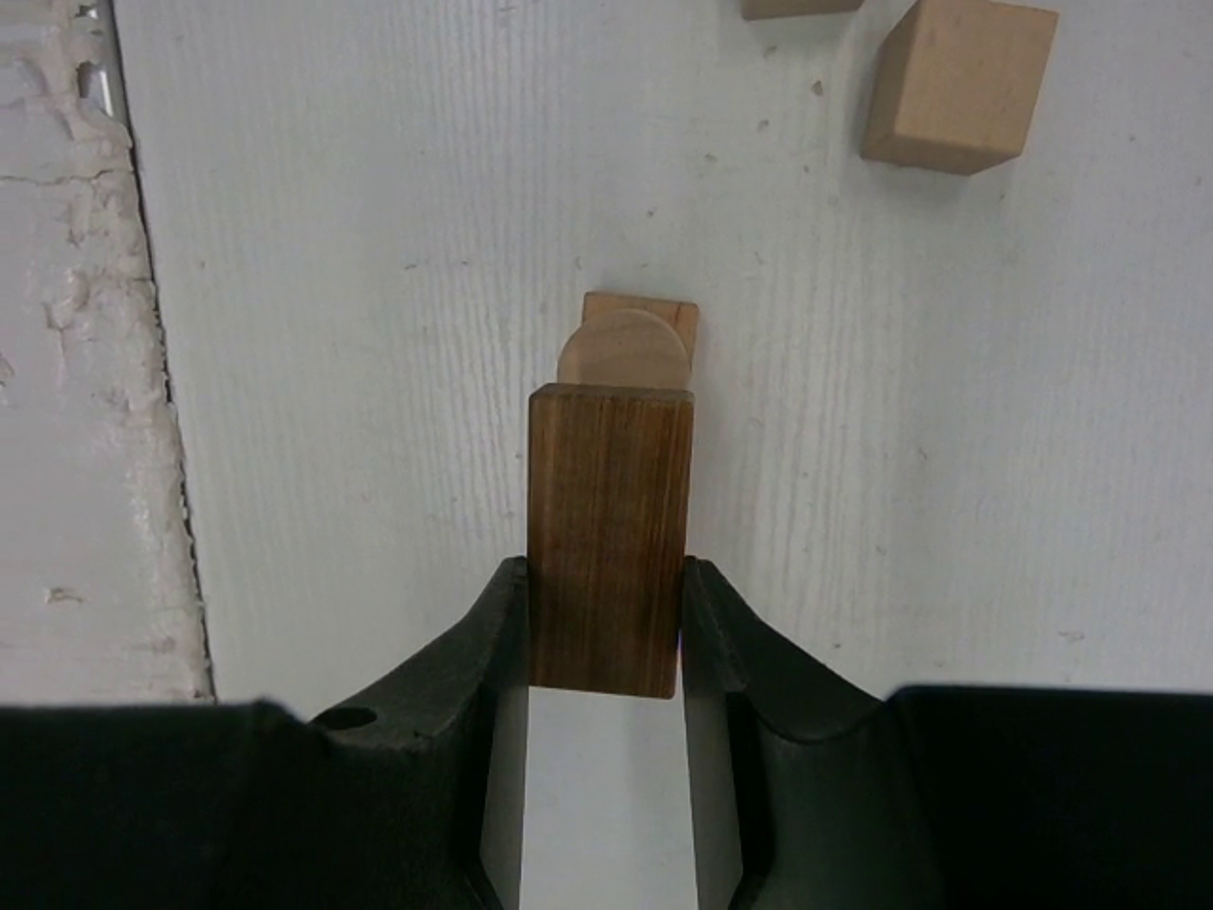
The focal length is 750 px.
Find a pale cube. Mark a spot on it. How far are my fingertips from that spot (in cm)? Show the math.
Where the fingertips would meet: pixel (614, 556), depth ≈ 14.9 cm
Pale cube: pixel (958, 80), depth ≈ 15.9 cm
Forward = object depth - fingertip depth = 15.9 - 14.9 = 1.0 cm
Right of the fingertips ≈ 7.4 cm
Down from the fingertips ≈ -10.1 cm
Distance = √(forward² + right² + down²) = √(1.0² + 7.4² + (-10.1)²) = 12.6 cm
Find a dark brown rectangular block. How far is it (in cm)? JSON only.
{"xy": [607, 514], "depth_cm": 13.5}
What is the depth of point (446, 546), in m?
0.222
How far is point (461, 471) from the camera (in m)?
0.216
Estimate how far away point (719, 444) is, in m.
0.210
